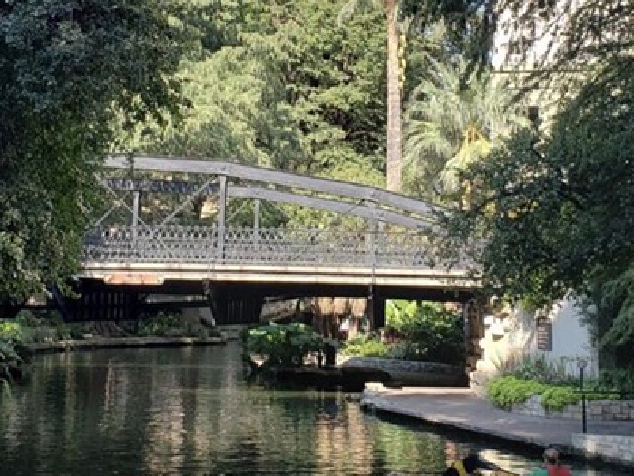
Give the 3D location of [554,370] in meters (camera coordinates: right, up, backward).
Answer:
(6.26, -3.51, -29.60)

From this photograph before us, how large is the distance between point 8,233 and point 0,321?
39123 mm

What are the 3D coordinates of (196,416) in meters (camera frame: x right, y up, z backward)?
(-3.38, -5.02, -30.71)

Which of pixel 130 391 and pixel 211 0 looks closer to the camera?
pixel 130 391

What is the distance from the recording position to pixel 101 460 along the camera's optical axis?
22546mm

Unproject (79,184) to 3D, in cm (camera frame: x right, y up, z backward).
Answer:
(-465, 105, -2115)

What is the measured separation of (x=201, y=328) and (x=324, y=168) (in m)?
16.6

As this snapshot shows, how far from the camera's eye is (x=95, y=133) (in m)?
20.3

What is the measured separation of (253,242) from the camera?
32.8m

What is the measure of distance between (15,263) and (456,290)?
61.9 ft

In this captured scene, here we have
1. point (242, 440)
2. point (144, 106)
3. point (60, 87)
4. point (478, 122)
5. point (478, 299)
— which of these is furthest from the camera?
point (478, 122)

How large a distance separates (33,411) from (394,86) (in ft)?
79.1

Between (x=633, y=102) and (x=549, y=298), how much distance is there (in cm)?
567

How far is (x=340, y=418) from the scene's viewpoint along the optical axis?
30.4 m

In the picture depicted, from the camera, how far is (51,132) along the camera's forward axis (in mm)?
18168

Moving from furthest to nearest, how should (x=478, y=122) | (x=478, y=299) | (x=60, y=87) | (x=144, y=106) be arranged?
(x=478, y=122)
(x=478, y=299)
(x=144, y=106)
(x=60, y=87)

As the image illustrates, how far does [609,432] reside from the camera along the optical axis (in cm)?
2319

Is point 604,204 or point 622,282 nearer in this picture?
point 622,282

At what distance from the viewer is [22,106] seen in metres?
15.5

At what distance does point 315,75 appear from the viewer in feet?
204

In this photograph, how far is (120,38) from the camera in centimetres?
1562

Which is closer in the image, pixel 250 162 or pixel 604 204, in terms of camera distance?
pixel 604 204

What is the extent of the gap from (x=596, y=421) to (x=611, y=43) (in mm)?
9518
